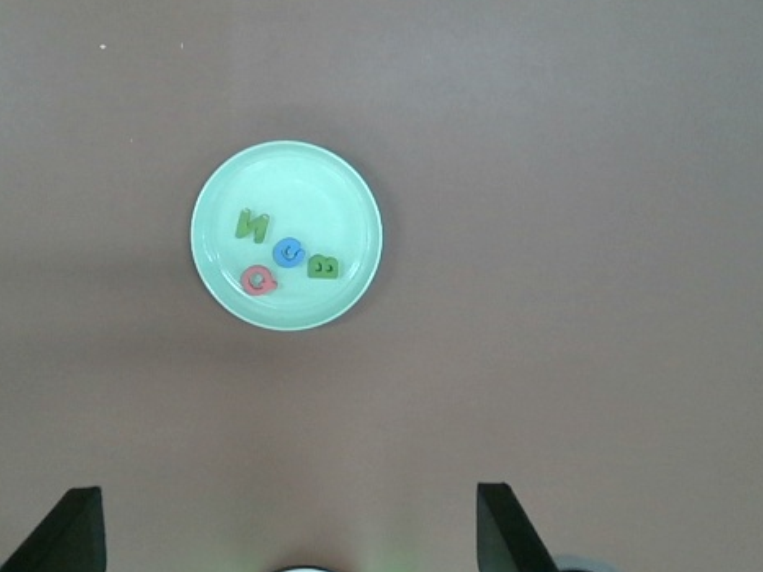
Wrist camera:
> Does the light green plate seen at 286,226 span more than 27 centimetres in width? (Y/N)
N
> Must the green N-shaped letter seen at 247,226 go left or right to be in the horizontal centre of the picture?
right
